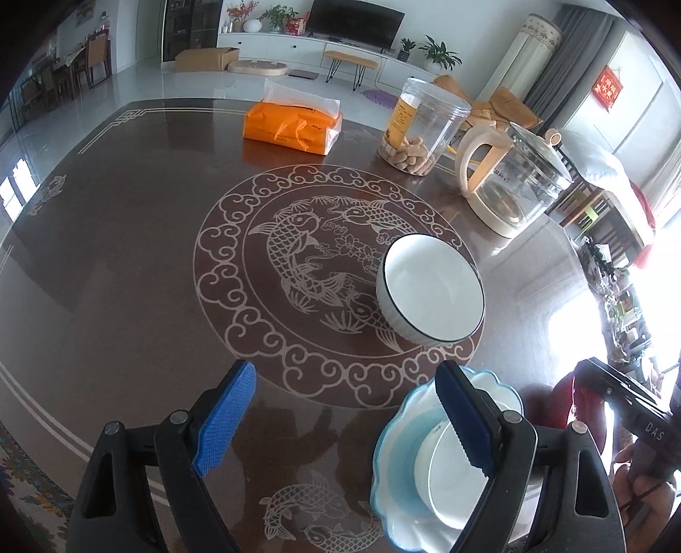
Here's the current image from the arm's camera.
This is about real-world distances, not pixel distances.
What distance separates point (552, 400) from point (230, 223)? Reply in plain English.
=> They're about 475 millimeters apart.
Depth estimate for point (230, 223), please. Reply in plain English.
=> Maybe 269 millimeters.
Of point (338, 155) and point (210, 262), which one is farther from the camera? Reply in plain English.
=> Point (338, 155) is farther.
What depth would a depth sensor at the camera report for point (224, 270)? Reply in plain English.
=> 242 millimeters, roughly.
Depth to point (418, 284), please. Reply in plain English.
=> I'd estimate 262 millimeters.
